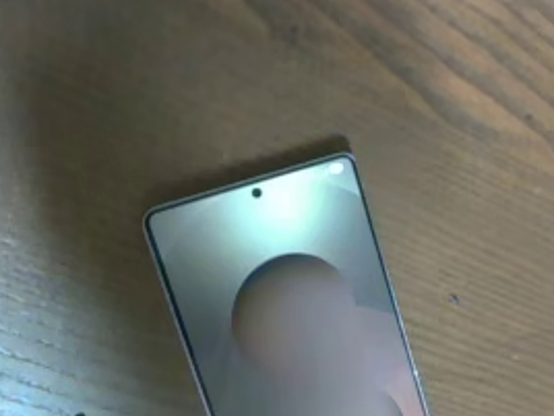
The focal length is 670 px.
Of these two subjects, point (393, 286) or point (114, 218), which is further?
point (393, 286)

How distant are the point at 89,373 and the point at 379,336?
0.100 meters

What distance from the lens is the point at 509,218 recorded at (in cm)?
28.1

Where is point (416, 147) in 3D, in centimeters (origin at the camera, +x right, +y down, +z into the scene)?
(5.7, -2.4, 26.8)

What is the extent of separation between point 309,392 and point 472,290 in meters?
0.083

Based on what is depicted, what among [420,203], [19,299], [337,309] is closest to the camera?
[19,299]

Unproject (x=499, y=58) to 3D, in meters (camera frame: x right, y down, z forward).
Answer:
(0.096, -0.065, 0.280)

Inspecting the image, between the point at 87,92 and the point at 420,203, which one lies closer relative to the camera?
the point at 87,92

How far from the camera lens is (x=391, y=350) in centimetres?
25.2

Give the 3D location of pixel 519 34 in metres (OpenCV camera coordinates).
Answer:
(0.106, -0.077, 0.284)

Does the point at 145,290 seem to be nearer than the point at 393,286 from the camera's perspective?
Yes

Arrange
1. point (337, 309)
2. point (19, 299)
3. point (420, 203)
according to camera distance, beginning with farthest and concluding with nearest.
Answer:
point (420, 203)
point (337, 309)
point (19, 299)

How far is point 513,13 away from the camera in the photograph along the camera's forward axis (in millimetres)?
284

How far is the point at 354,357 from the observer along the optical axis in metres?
0.248

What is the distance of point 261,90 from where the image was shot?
0.820ft

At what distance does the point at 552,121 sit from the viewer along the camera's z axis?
28.9cm

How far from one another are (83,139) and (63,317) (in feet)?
0.188

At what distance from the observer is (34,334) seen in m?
0.227

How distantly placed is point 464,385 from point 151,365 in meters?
0.127

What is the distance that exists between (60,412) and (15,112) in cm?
9.5

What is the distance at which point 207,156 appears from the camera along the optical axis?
0.800 ft

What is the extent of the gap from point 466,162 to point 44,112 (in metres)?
0.157

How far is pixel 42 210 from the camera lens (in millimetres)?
229
